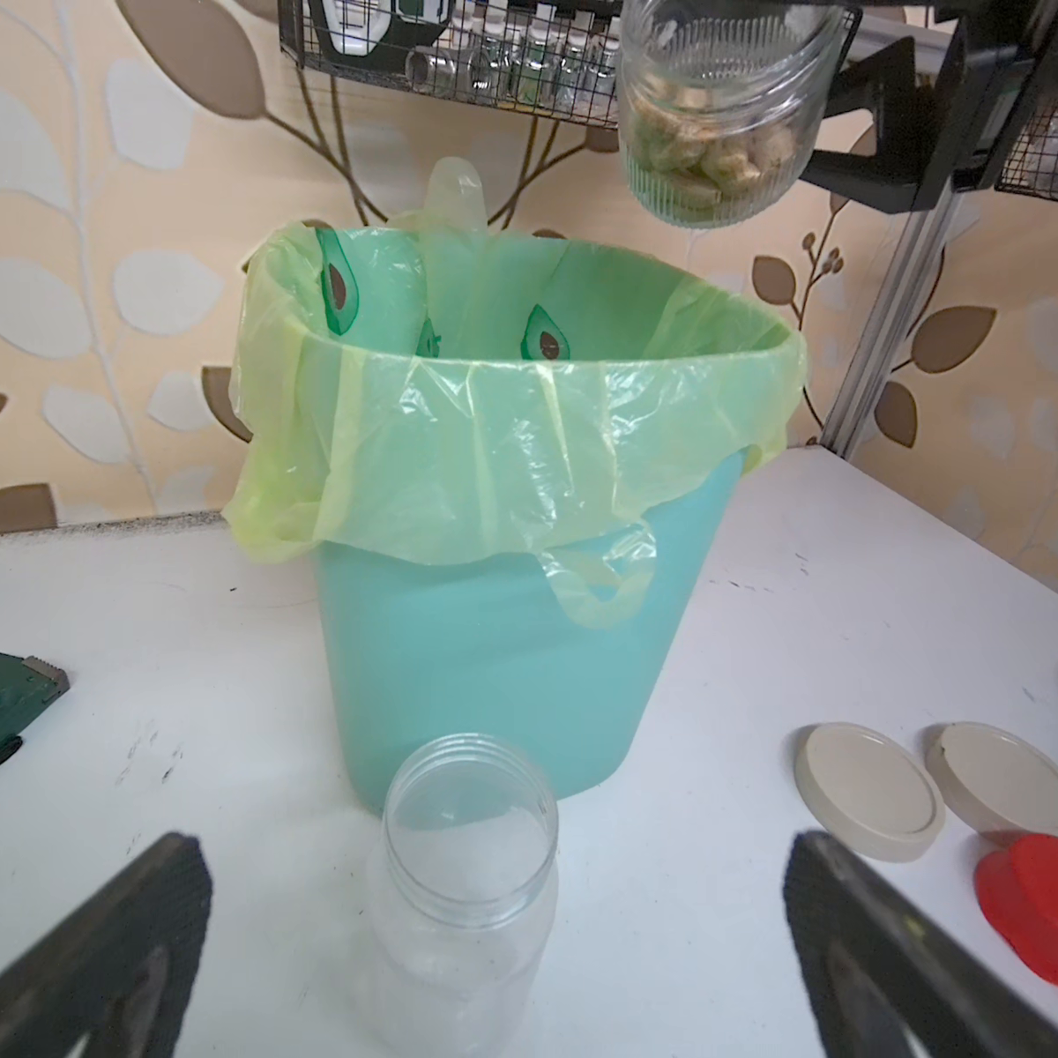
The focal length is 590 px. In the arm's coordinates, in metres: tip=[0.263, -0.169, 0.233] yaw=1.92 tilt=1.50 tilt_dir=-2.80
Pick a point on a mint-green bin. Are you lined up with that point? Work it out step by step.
Mint-green bin: pixel (514, 659)
Spot straight below the gripper: below the image
Gap right in the image ≈ 0.017 m
Gap up in the image ≈ 0.137 m
Image right, in the arm's axes = (cos(yaw), sin(yaw)) = (cos(1.92), sin(1.92)) = (-0.342, 0.940)
Image up, in the arm's axes = (-sin(yaw), cos(yaw)) = (-0.940, -0.342)
Move = gap right × image right + gap up × image up = 0.017 × (-0.342, 0.940) + 0.137 × (-0.940, -0.342) = (-0.135, -0.031) m
Goal = tip + move = (0.263, -0.169) + (-0.135, -0.031) = (0.128, -0.200) m
Length of the move = √((-0.135)² + (-0.031)²) = 0.139 m
Lined up (within 0.02 m)? 0.139 ≥ 0.02, so no
